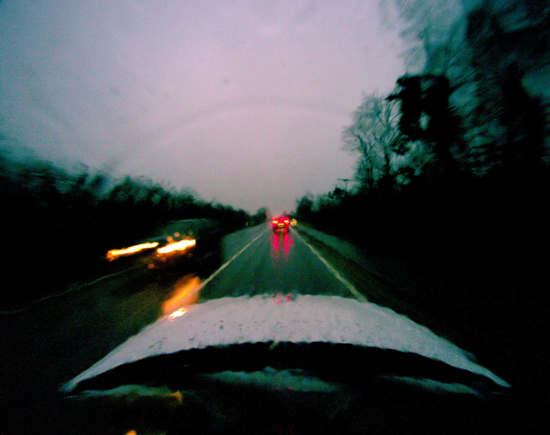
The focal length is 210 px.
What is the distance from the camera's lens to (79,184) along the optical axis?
20.2 metres

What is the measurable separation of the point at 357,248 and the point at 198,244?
7907 mm

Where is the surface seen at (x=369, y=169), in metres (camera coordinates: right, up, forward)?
(17.62, 8.84, 39.77)

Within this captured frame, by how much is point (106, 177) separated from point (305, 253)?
2701cm

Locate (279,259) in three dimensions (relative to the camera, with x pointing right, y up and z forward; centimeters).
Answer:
(2, -154, 741)

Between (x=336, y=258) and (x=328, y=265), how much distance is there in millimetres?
1460

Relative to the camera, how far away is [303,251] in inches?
362

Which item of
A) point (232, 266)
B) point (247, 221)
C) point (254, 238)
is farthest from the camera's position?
point (247, 221)

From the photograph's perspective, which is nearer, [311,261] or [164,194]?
[311,261]

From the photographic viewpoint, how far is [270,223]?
70.4ft

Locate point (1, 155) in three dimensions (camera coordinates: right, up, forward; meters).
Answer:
(-19.73, 4.27, 14.66)

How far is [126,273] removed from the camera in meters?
6.68

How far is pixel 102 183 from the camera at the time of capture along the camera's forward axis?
2247 centimetres

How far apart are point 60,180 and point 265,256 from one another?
23.0 m

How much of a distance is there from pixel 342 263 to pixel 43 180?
29.8 metres

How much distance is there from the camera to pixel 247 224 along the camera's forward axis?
37344 millimetres

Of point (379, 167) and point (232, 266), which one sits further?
point (379, 167)

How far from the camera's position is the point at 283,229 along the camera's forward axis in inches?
852

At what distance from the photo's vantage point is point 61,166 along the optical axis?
63.1 ft

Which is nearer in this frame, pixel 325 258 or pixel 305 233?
pixel 325 258

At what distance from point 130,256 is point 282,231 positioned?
13109 mm

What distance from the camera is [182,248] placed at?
7.27m

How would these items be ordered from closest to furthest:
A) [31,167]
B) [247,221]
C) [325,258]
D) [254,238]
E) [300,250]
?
[325,258], [300,250], [254,238], [31,167], [247,221]
